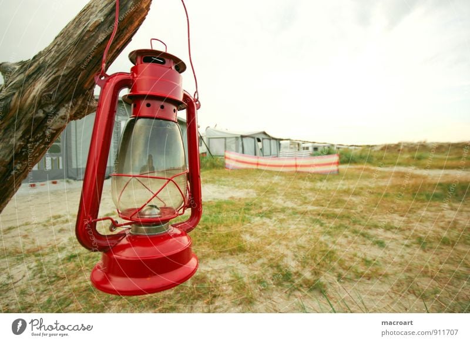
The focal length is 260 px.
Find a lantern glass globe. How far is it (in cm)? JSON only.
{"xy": [149, 169], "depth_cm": 27.1}
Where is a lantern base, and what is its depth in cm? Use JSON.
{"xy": [146, 264], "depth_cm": 23.7}
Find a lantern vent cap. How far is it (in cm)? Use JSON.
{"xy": [157, 56], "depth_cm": 24.9}
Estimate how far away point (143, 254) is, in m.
0.238
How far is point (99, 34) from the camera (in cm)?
28.8
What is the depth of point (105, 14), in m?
0.281
